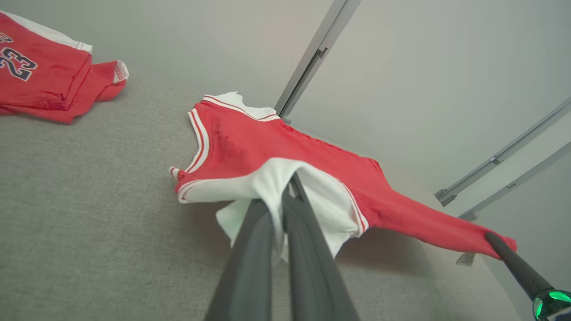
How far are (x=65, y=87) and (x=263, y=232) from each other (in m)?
0.33

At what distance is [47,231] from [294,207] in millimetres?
208

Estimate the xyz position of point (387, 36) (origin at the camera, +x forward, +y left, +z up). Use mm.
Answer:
(648, -309, 357)

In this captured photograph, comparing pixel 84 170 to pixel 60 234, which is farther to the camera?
pixel 84 170

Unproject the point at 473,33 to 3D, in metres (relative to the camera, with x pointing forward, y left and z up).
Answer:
(0.651, -0.590, 0.381)

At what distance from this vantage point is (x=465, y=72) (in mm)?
737

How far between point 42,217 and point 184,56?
0.59 metres

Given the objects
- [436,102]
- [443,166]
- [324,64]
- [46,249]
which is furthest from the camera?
[443,166]

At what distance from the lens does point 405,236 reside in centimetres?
36.6

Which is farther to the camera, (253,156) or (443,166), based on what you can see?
(443,166)

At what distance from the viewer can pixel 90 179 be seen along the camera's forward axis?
0.20 m

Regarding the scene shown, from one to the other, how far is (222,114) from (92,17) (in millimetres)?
538

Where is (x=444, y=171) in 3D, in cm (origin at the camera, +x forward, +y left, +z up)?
(107.6, -80.0, -8.8)

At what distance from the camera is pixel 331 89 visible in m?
0.75

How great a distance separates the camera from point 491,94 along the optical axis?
0.80m

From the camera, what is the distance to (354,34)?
0.64 meters

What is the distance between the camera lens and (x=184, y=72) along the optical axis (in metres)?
0.66

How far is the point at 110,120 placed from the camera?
10.16 inches

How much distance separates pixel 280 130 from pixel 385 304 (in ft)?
1.00

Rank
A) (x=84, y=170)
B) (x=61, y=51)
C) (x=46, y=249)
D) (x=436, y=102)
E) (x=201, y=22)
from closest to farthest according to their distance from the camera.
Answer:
(x=46, y=249), (x=84, y=170), (x=61, y=51), (x=201, y=22), (x=436, y=102)

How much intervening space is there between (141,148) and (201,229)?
0.396 ft

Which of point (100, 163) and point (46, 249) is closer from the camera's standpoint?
point (46, 249)

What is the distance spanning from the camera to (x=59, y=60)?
0.27 metres
